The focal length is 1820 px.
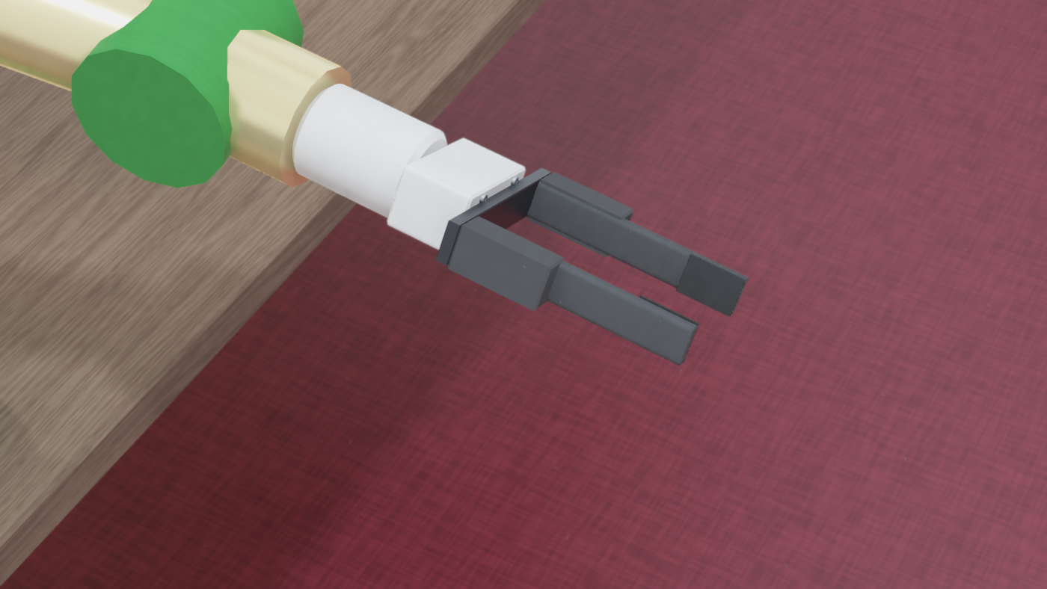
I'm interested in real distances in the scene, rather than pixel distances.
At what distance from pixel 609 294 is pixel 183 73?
0.691 feet

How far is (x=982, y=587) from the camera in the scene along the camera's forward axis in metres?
1.80

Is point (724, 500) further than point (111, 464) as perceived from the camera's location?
Yes

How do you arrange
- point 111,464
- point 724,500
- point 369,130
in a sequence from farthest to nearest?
point 724,500 > point 111,464 > point 369,130

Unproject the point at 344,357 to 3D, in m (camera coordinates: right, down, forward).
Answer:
(-0.199, 0.070, 2.027)

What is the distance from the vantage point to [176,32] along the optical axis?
0.80m

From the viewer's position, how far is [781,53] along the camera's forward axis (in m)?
2.41

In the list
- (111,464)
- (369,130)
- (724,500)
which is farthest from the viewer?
(724,500)

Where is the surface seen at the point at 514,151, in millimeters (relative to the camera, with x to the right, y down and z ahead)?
(-11, -179, 2274)

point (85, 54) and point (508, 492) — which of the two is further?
point (508, 492)

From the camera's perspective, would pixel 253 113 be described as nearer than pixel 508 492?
Yes

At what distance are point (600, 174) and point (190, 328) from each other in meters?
1.18

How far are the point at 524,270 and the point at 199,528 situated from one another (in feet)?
3.88

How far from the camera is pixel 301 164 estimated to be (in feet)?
2.67

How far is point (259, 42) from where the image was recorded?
0.82 metres

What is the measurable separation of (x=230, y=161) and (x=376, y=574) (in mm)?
696

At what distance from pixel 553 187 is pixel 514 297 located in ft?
0.30

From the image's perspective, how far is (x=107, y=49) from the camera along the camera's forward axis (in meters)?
0.80

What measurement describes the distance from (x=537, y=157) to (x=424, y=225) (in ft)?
4.88

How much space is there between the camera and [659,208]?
86.51 inches

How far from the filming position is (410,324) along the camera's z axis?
2.06 m

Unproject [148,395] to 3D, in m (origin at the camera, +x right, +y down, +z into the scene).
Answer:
(-0.223, 0.060, 1.085)

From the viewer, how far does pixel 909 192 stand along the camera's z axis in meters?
2.21
